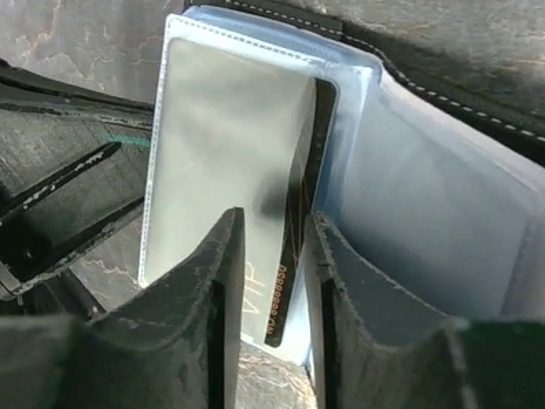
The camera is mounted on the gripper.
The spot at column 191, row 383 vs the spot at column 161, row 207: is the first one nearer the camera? Yes
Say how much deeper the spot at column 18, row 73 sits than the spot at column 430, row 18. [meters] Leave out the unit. 0.05
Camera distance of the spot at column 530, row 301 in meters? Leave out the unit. 0.10
